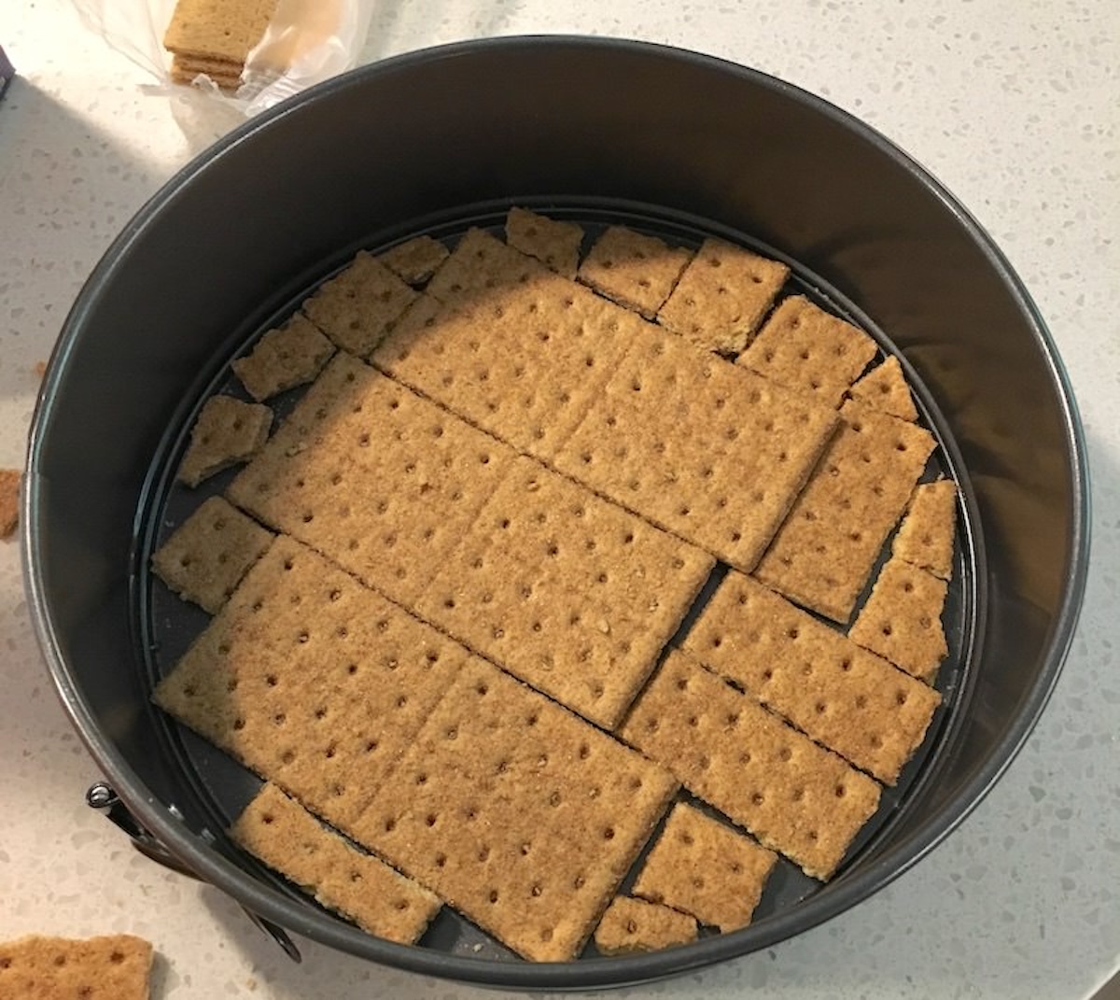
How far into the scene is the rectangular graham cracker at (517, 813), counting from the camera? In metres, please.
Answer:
About 0.45m.
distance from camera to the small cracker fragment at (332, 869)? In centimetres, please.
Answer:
About 44cm.
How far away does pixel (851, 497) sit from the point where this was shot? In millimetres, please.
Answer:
About 477mm.
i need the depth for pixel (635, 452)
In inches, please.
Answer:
About 19in.
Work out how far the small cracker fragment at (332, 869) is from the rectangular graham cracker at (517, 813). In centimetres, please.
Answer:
About 5cm.
